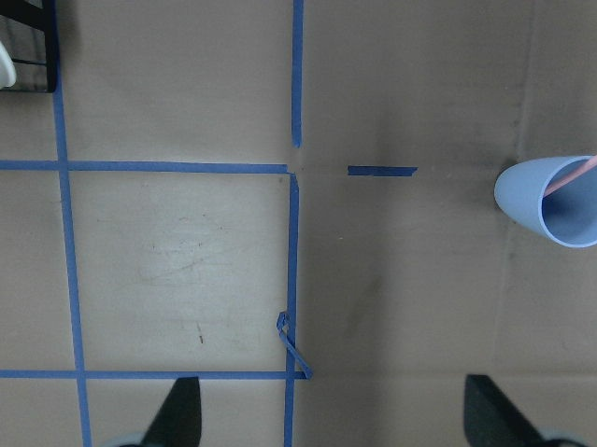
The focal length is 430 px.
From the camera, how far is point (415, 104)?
0.444 m

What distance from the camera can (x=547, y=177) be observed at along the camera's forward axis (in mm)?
357

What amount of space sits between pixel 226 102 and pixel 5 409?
438 millimetres

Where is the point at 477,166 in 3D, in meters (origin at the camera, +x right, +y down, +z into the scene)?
(0.191, -0.061, 0.458)

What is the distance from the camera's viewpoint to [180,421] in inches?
4.82

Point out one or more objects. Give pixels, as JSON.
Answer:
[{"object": "cup", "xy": [552, 201]}]

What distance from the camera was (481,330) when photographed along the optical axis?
1.632 ft

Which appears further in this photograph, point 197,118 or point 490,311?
point 490,311

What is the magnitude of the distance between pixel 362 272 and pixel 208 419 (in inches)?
10.01

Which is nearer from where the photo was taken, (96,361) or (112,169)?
(112,169)

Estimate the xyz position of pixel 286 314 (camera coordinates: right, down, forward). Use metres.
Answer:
(-0.014, 0.102, 0.488)

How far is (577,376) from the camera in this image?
0.513 meters

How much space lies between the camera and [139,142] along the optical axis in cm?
44.6

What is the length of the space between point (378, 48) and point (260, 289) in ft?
0.928

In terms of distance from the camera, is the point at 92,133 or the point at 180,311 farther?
the point at 180,311

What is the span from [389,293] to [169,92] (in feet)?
1.040

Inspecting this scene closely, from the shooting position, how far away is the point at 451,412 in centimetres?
51.9

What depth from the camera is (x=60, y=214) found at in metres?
0.459
